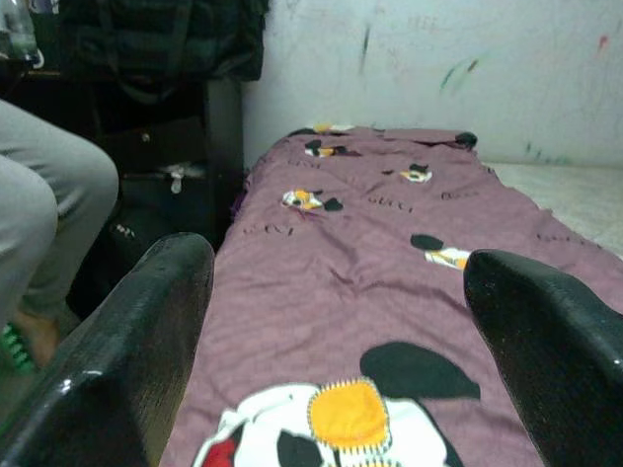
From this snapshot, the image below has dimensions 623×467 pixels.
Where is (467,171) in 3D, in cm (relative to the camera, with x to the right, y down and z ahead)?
(41.0, -16.4, 105.4)

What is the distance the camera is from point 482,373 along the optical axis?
379mm

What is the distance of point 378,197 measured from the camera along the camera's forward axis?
2.818 feet

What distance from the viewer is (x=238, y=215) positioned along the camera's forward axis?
31.83 inches

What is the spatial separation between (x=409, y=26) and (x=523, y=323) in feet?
4.489

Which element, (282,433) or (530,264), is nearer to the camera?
(530,264)

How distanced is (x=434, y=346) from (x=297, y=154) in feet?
2.721

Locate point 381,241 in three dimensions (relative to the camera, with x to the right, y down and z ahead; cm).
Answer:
(11.3, 1.3, 65.3)

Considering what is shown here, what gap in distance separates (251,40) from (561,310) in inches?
40.91

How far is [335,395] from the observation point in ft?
1.156

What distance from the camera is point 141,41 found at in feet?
2.996

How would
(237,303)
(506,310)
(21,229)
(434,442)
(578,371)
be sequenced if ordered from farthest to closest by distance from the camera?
(21,229)
(237,303)
(434,442)
(506,310)
(578,371)

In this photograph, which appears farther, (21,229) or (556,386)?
(21,229)

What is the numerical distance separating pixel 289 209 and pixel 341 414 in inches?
19.63

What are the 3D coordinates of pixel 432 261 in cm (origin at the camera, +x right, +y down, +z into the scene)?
(17.9, 4.1, 59.5)

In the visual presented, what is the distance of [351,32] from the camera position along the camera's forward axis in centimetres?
125.3

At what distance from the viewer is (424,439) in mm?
306

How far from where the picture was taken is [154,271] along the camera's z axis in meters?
0.074

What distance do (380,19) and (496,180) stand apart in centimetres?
63.3

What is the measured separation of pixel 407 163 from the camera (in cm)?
110.5

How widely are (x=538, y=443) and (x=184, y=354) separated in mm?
69

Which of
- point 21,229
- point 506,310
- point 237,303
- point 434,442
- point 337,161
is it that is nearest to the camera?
point 506,310

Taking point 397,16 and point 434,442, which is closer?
point 434,442
